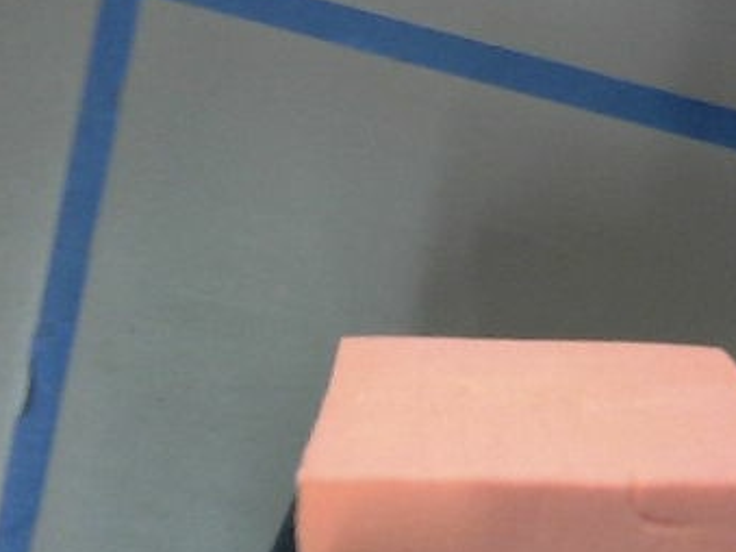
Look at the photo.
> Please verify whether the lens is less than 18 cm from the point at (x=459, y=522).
yes
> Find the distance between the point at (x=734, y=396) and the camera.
13.5 cm
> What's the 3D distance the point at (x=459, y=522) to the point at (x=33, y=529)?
18.6 cm
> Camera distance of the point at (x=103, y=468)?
26.6 cm
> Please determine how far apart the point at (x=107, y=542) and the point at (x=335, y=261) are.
9.4 cm
